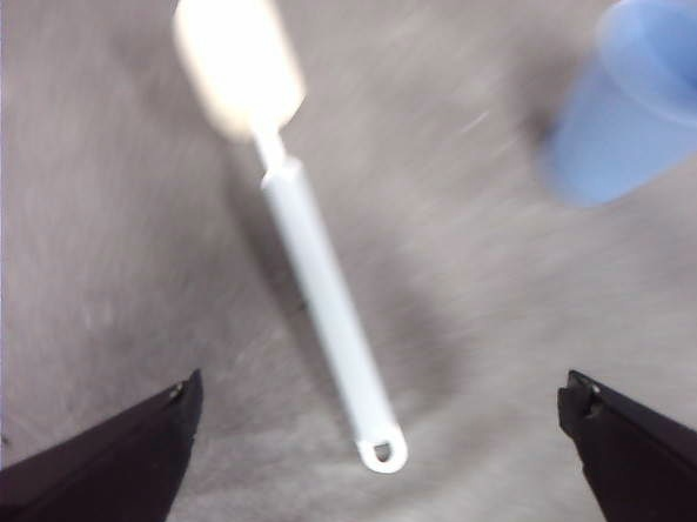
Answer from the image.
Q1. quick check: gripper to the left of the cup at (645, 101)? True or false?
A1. true

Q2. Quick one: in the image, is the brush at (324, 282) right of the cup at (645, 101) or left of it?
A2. left

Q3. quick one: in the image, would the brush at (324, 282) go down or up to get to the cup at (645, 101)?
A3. up

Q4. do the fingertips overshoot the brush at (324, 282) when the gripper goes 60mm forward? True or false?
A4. false

